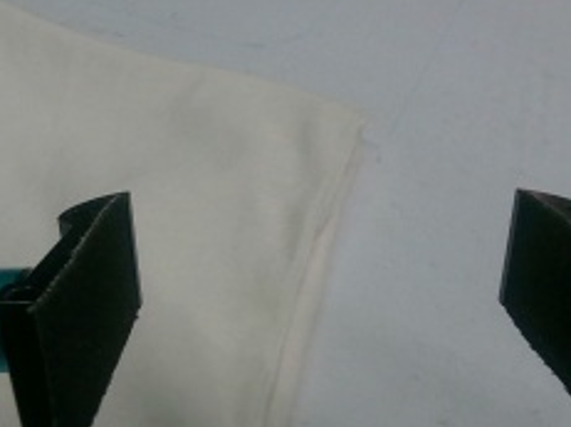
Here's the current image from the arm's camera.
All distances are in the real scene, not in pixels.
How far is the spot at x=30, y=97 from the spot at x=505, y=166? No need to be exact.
22 centimetres
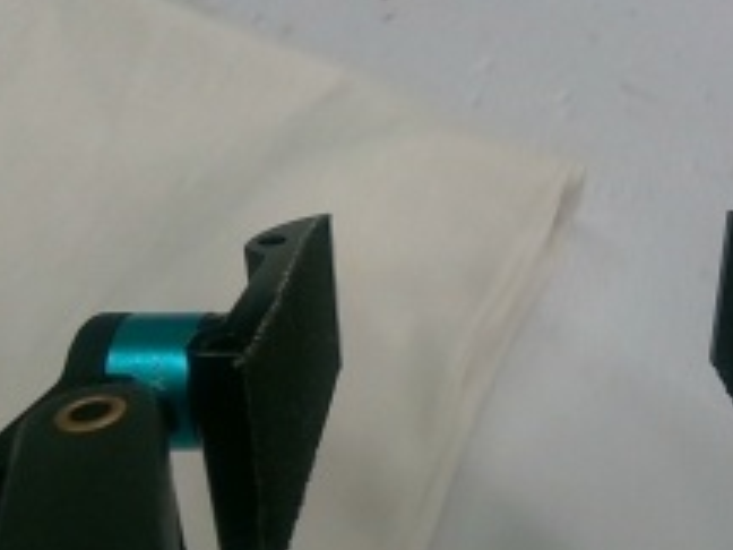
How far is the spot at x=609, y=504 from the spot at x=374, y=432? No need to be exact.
5 centimetres
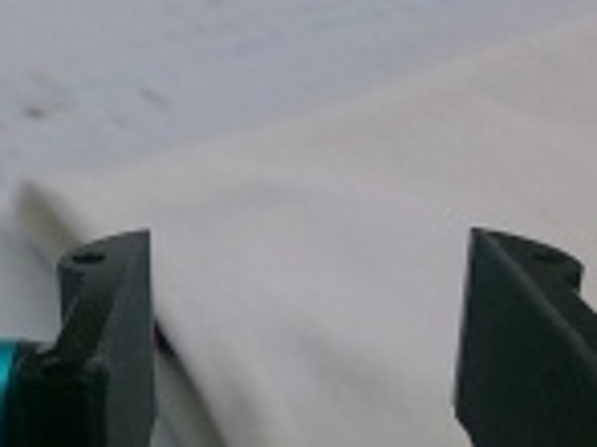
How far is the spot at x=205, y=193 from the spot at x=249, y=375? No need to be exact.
5 centimetres
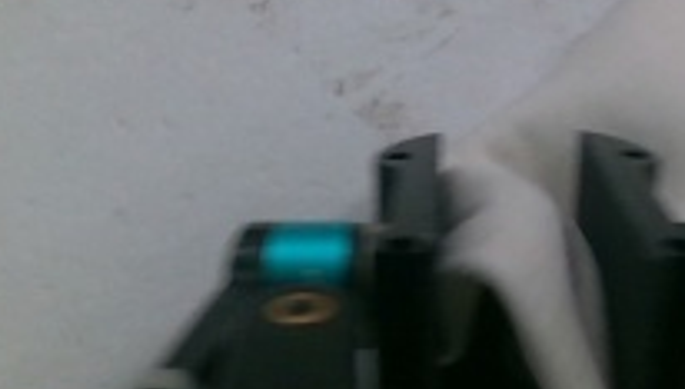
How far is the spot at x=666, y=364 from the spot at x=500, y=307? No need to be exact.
2 centimetres
